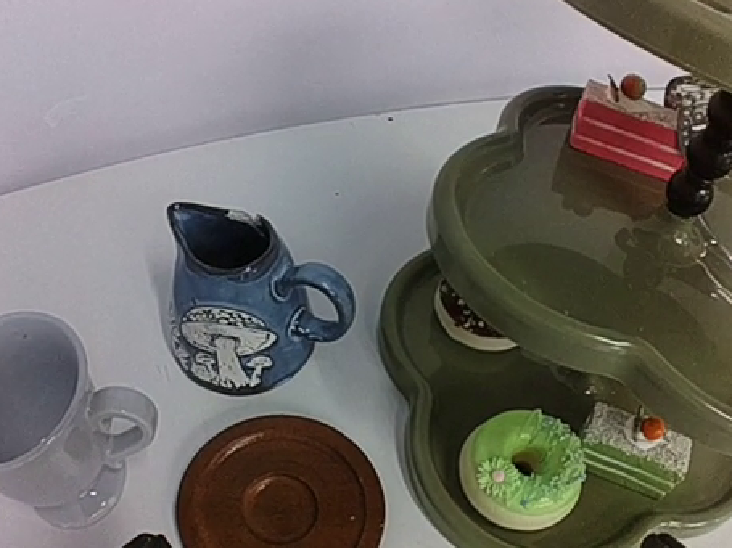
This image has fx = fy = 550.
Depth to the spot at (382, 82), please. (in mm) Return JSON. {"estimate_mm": 566}
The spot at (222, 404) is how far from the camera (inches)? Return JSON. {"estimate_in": 12.4}
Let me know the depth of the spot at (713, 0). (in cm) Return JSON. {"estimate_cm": 18.8}
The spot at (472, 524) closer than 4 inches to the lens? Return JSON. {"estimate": false}
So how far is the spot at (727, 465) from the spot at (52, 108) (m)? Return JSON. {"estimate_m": 0.612}
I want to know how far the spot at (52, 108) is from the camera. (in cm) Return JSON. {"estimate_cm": 43.4}
